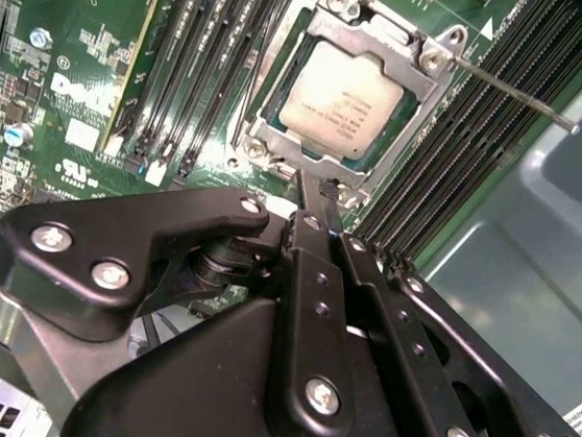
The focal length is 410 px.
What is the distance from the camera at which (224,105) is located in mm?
180

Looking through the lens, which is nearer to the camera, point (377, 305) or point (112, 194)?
point (377, 305)

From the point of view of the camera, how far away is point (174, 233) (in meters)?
0.089

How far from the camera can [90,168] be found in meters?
0.194

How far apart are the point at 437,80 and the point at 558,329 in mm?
108

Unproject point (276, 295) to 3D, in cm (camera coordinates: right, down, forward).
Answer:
(-0.3, 1.8, 9.7)

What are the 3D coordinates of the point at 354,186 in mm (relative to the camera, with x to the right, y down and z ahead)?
(30, -15, 198)

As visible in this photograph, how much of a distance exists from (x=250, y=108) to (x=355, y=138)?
4.8 cm

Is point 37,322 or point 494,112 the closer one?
point 37,322

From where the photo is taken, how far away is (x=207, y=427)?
57mm

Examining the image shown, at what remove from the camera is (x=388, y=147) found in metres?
0.193

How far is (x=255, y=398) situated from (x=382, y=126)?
0.143 metres

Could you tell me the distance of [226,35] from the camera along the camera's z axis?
165mm

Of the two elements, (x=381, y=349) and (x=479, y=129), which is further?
(x=479, y=129)

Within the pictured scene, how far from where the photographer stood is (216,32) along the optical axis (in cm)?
16.5

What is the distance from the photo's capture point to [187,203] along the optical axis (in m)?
0.099

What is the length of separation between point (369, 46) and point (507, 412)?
0.135 m

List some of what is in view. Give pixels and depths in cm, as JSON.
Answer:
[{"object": "lowered cpu cover", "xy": [364, 35], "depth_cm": 16.2}]
